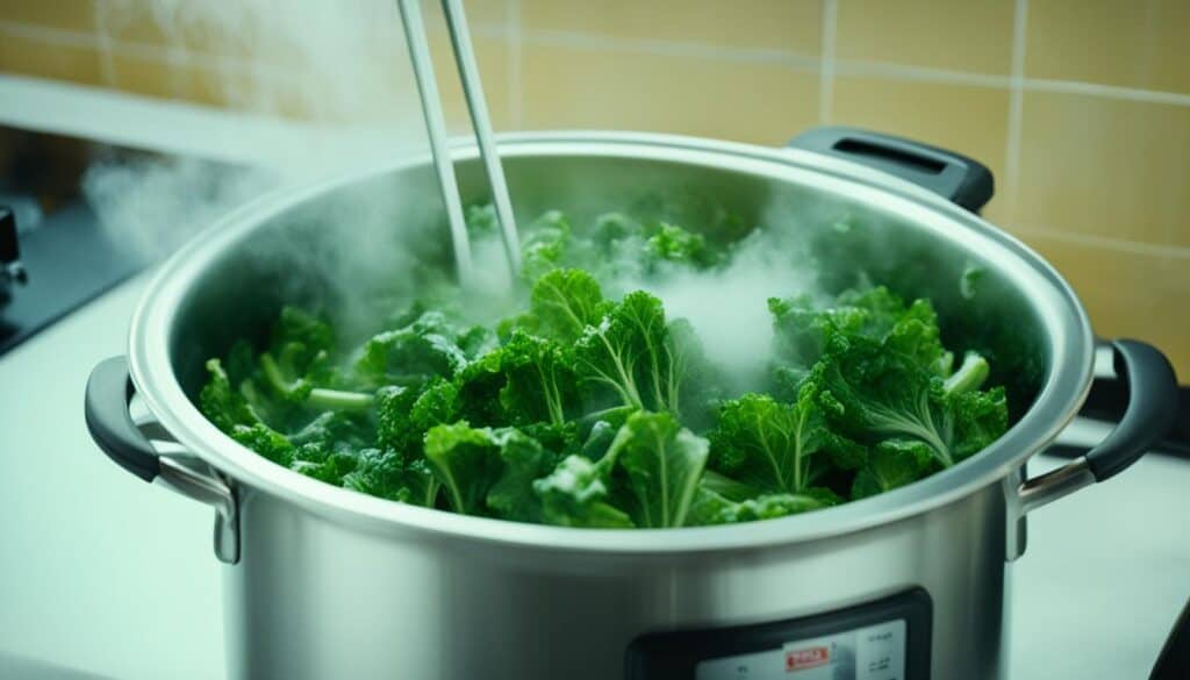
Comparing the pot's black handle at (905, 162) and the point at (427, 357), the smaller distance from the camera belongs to the point at (427, 357).
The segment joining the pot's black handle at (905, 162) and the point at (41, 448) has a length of 14 inches.
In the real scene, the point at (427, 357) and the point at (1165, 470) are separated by 12 inches, point to point.
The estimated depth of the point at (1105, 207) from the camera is 34 inches.
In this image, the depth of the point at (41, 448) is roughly 33 inches.
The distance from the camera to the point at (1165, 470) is 33 inches.
